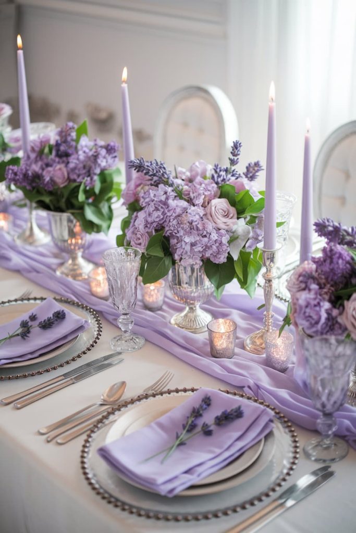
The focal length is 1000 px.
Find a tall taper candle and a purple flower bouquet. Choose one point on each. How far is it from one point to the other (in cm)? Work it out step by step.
Tall taper candle: at (271, 179), depth ≈ 167.6 cm
Purple flower bouquet: at (196, 219), depth ≈ 175.1 cm
Gap across the image ≈ 14.1 cm
Depth gap = 175.1 − 167.6 = 7.5 cm
Total distance = √(gap across the image² + depth gap²) = √(14.1² + 7.5²) = 16.0 cm
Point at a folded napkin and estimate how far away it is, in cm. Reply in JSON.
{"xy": [195, 447], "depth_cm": 147.7}
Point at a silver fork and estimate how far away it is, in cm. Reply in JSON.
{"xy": [85, 428], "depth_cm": 158.4}
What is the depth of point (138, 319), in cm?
192.5
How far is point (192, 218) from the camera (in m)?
1.752
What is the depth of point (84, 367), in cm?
176.4
